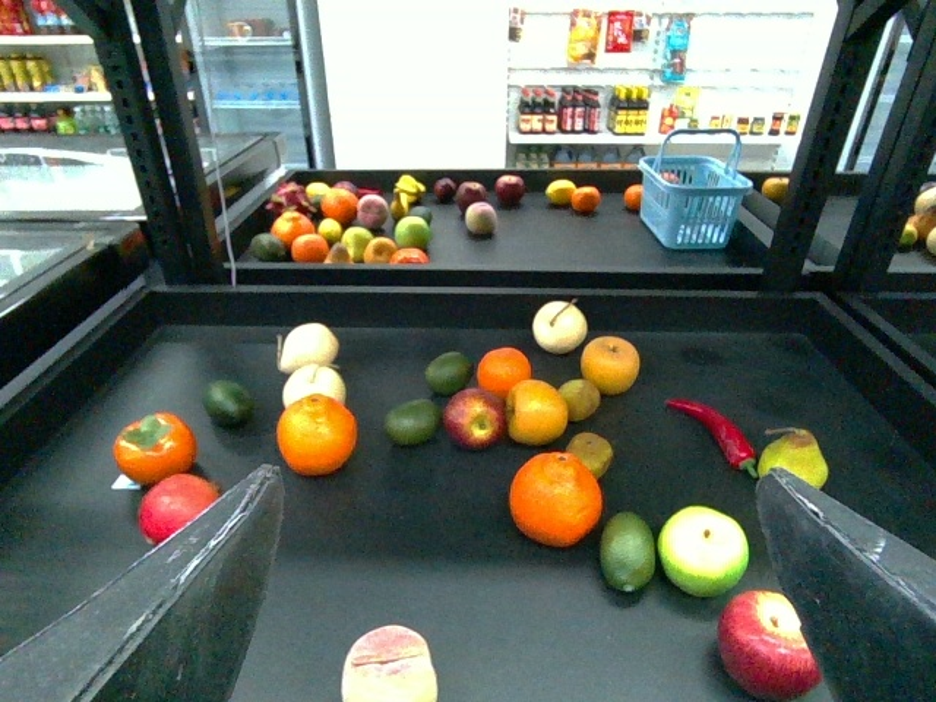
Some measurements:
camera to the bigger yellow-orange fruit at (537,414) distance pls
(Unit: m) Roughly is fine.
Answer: 0.73 m
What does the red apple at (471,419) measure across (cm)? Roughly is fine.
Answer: 8 cm
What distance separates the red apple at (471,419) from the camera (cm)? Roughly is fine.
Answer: 73 cm
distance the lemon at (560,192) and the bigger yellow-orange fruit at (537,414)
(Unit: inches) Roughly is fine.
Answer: 44 in
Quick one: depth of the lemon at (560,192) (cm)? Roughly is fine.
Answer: 168 cm
